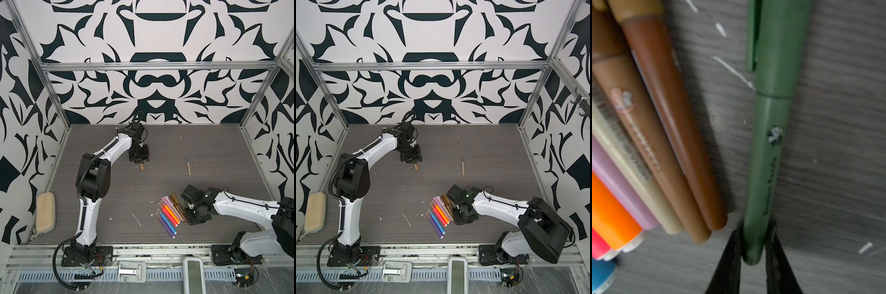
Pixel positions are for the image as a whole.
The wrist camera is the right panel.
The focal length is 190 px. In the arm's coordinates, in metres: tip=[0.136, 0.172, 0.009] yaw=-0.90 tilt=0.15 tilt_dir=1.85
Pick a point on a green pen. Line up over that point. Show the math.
Green pen: pixel (767, 164)
Where the gripper would land: (753, 239)
Offset right in the image ≈ 0.006 m
Offset up in the image ≈ 0.046 m
Image right, in the arm's axes = (cos(yaw), sin(yaw)) = (cos(-0.90), sin(-0.90)) = (0.622, -0.783)
Image up, in the arm's axes = (-sin(yaw), cos(yaw)) = (0.783, 0.622)
Move = offset right × image right + offset up × image up = 0.006 × (0.622, -0.783) + 0.046 × (0.783, 0.622) = (0.040, 0.024) m
Target = tip + move = (0.136, 0.172) + (0.040, 0.024) = (0.176, 0.196) m
Length of the move = √(0.040² + 0.024²) = 0.047 m
Lined up already (within 0.02 m)? 0.047 ≥ 0.02, so no
